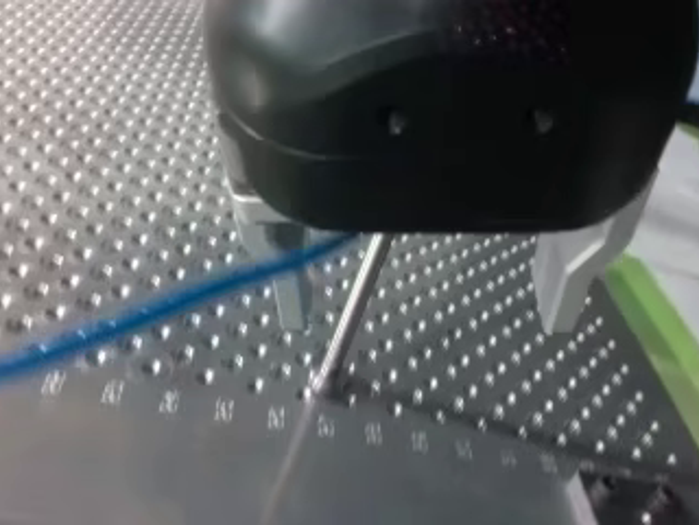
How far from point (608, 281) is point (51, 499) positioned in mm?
357

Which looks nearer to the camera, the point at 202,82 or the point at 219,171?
the point at 219,171

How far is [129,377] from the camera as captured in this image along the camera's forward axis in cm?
25.1

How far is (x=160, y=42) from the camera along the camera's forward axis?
523 millimetres

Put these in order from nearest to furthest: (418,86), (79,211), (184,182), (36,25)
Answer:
1. (418,86)
2. (79,211)
3. (184,182)
4. (36,25)

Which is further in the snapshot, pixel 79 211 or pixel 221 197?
pixel 221 197

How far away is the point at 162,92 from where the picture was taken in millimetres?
455

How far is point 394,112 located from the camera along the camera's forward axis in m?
0.080

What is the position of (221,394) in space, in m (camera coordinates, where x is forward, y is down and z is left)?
(0.257, 0.051, 0.049)

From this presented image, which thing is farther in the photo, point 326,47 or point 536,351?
point 536,351

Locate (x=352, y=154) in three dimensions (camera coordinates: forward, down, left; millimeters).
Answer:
(85, -14, 0)

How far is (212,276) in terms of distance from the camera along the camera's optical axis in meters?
0.312

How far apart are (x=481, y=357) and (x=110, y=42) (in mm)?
355

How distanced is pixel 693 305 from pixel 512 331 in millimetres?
176

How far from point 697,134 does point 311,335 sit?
0.800 m

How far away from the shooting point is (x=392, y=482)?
0.812 ft

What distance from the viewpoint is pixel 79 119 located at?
1.285 ft

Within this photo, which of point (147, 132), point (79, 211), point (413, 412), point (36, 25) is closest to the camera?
point (413, 412)

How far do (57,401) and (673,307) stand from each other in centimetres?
37.7

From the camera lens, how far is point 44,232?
0.302 metres

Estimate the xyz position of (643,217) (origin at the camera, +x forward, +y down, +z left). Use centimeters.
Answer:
(55.9, -3.8, -25.0)

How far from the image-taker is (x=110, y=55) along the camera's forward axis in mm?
476

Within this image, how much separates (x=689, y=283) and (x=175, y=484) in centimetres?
40.0
